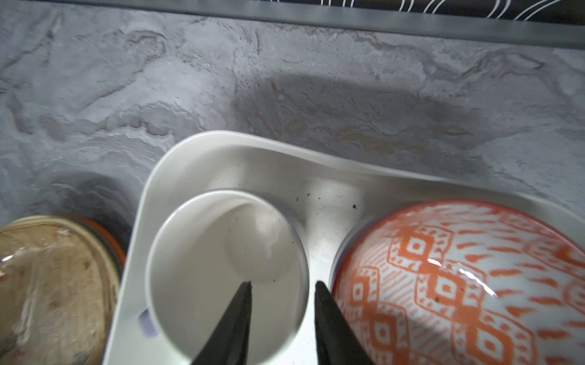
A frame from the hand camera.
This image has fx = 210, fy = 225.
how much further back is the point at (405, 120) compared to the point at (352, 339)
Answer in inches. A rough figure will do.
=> 5 in.
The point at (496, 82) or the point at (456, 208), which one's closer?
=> The point at (456, 208).
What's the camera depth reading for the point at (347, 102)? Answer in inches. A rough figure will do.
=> 8 in.
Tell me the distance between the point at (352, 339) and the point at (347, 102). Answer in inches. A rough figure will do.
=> 7 in.
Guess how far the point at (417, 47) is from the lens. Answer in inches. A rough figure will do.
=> 7 in.
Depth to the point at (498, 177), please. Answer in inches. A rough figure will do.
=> 7 in.
